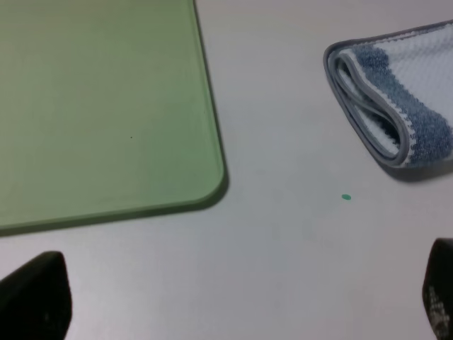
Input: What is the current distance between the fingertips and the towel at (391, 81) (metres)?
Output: It's 0.369m.
